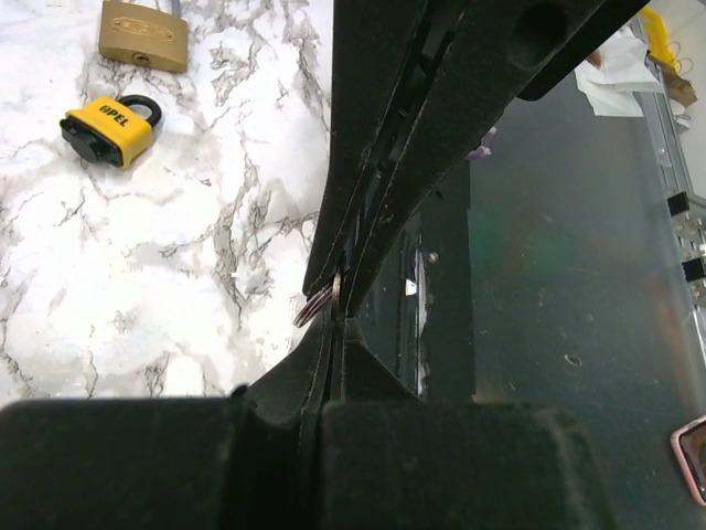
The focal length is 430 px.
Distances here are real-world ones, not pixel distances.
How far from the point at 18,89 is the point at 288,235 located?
227 mm

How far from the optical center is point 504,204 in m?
0.501

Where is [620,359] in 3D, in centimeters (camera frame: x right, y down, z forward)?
(30.8, 10.4, 49.8)

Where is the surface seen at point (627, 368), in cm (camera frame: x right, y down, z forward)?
(31.6, 11.4, 49.9)

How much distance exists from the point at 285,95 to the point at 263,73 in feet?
0.099

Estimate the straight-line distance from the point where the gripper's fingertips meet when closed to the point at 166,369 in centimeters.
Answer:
20.3

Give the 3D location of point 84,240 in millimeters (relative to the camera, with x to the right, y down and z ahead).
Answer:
(-193, -21, 305)

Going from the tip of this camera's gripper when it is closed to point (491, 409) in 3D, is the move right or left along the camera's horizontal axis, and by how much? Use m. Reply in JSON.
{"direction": "right", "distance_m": 0.017}

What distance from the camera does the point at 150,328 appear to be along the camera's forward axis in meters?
0.304

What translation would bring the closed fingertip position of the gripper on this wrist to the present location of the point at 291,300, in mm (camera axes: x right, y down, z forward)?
(-46, 6, 207)

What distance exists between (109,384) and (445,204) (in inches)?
13.57

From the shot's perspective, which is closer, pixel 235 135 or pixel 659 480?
pixel 235 135

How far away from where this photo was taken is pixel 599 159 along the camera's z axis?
619 mm

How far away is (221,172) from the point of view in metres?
0.367

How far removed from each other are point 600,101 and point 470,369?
524 mm

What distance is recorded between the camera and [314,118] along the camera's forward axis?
429 millimetres

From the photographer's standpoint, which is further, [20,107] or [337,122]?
[20,107]

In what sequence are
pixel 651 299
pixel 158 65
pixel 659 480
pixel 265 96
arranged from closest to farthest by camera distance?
pixel 158 65, pixel 265 96, pixel 659 480, pixel 651 299

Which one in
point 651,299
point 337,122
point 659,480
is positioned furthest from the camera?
point 651,299

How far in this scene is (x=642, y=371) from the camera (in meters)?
0.508

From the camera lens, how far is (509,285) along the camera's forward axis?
1.515 feet

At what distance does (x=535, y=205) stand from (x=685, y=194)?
0.980ft

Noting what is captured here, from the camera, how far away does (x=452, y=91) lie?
74 mm

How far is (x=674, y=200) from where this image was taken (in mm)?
655

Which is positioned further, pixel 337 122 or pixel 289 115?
pixel 289 115

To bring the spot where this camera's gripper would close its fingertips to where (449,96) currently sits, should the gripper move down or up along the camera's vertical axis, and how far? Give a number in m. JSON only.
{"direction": "up", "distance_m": 0.049}

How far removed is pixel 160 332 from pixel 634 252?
591 millimetres
